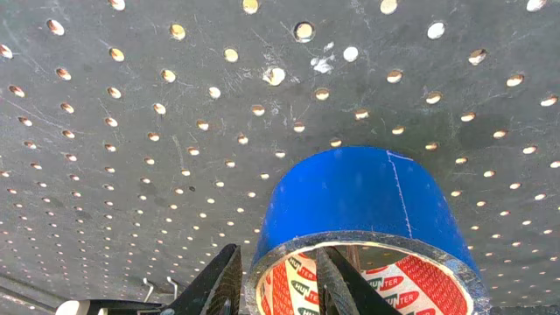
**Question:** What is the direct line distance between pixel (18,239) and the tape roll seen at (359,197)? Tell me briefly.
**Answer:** About 27.1 cm.

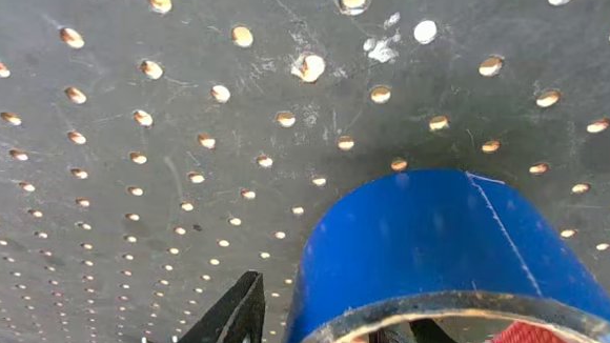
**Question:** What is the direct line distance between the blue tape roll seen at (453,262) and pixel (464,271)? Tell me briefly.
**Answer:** About 0.3 cm.

